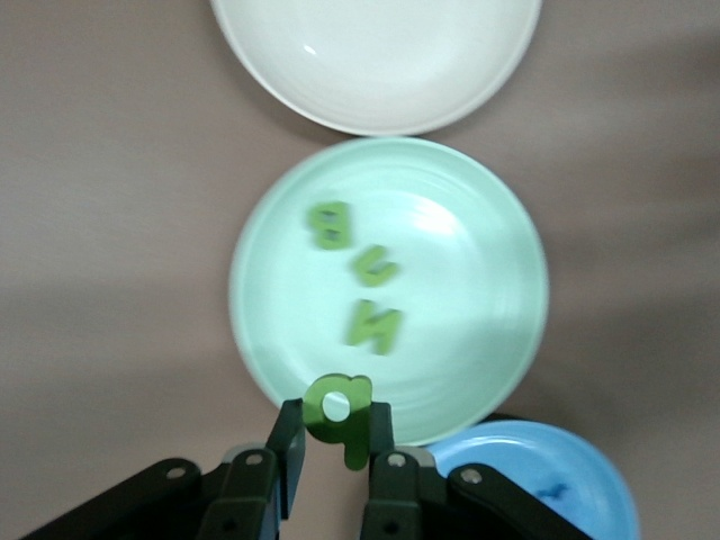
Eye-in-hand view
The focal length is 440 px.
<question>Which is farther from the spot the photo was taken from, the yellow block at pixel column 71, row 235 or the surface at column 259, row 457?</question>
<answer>No yellow block in this image.</answer>
<question>Okay, the surface at column 365, row 99 versus the surface at column 635, row 461: which one's closer to the camera?</question>
<answer>The surface at column 365, row 99.</answer>
<question>Can the camera see the green letter right now? Reply YES or NO.</question>
<answer>YES.</answer>
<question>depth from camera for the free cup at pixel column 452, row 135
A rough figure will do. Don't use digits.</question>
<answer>Not visible.</answer>
<question>How distant is the surface at column 110, row 523 from the green plate at pixel column 495, row 203? A rough figure will do. Don't use digits.</question>
<answer>Twenty-six centimetres.</answer>
